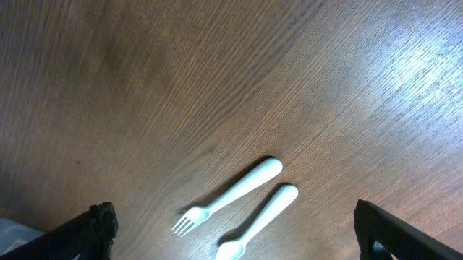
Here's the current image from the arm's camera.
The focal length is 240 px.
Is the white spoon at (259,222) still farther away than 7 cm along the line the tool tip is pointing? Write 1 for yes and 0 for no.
1
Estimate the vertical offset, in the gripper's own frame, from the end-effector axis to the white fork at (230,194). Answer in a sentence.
Go 10.5 cm down.
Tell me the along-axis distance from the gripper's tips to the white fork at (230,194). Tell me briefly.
13.7 cm or so.
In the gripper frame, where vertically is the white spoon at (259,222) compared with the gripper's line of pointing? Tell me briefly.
14.9 cm down in the tool frame.
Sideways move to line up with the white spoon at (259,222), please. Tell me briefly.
For the white spoon at (259,222): 3.5 cm right.
